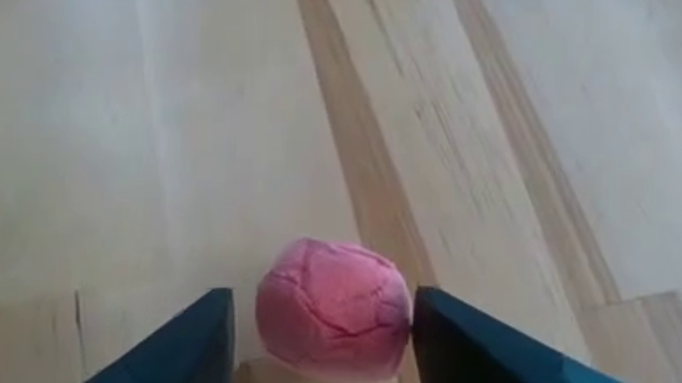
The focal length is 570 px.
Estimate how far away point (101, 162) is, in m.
0.139
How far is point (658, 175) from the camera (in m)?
0.145
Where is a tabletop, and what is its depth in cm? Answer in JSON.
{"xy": [146, 110], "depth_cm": 14.5}
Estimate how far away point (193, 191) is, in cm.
13.7
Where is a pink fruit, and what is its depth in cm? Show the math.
Pixel: (334, 309)
Edge pixels: (255, 298), (411, 322)
Apparent size = √((411 − 255)² + (322 − 298)²) = 158 px
Physical size ≈ 3.0 cm
Depth = focal length × physical size ÷ apparent size = 570 × 3.0 ÷ 158 = 10.8 cm
